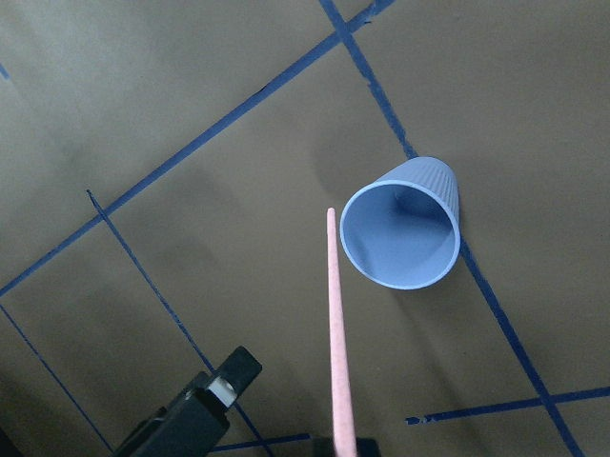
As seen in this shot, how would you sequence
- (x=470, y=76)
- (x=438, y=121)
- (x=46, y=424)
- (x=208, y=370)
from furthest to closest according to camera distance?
(x=46, y=424) > (x=208, y=370) > (x=438, y=121) > (x=470, y=76)

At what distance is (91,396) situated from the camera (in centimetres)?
80.6

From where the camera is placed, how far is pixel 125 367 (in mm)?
719

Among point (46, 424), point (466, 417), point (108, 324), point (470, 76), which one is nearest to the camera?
point (470, 76)

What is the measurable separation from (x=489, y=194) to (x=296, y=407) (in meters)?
0.381

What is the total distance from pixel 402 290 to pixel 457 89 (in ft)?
0.659

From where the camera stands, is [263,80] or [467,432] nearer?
[263,80]

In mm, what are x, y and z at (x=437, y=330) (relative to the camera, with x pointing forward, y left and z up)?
(449, -133, -106)

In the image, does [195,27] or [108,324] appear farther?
[108,324]

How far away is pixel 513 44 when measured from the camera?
12.69 inches

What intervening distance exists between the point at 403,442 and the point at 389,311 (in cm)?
18.6

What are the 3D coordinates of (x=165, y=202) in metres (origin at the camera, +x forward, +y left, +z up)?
(0.531, 0.169, 0.030)

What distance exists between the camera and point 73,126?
54.1cm

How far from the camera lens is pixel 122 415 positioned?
78.6cm

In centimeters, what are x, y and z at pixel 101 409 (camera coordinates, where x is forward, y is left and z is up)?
(81.1, 37.7, -33.8)

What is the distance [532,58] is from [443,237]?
146 millimetres

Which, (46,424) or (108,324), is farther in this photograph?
(46,424)

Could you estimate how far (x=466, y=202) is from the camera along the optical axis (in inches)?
15.10

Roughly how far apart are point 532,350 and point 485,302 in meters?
0.064

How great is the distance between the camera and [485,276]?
0.404 metres

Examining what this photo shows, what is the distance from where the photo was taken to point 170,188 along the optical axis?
1.703 feet

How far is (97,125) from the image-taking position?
0.524m

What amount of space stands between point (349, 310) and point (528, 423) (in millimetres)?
213
